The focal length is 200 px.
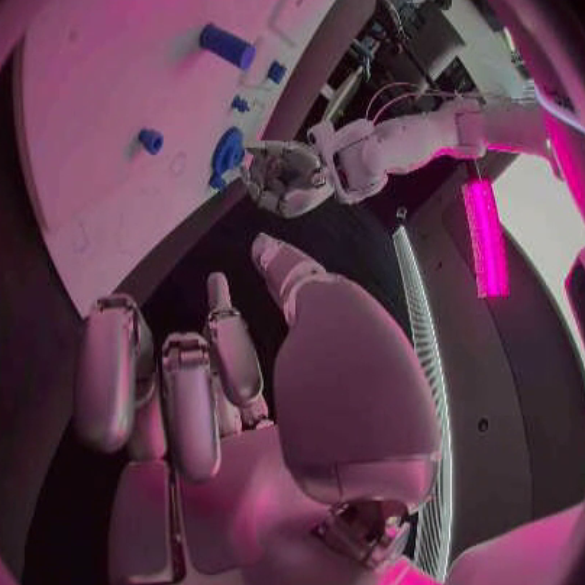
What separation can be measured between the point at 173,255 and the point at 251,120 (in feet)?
0.762

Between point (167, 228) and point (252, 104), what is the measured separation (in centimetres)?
19.1

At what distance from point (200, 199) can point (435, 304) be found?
6.844 ft

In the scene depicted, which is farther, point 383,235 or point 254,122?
point 383,235

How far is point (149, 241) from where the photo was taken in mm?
199

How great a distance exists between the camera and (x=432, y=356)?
1395 millimetres

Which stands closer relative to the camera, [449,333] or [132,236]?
[132,236]

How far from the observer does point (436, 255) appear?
1.862m

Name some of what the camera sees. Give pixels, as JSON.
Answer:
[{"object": "board", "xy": [91, 97]}]

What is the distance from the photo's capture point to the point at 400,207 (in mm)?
2370

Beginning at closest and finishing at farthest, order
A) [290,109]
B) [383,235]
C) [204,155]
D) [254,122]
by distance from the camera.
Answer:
[204,155]
[254,122]
[290,109]
[383,235]

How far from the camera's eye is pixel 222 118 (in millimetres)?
196

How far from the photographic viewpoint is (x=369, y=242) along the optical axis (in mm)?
1979

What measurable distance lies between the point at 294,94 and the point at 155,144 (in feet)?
1.309

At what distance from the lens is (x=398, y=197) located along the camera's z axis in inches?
92.47

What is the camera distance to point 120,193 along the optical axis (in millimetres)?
111

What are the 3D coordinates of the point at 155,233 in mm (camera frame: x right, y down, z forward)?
(-167, -62, 204)

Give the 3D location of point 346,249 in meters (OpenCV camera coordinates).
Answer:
(0.449, -0.285, 1.595)
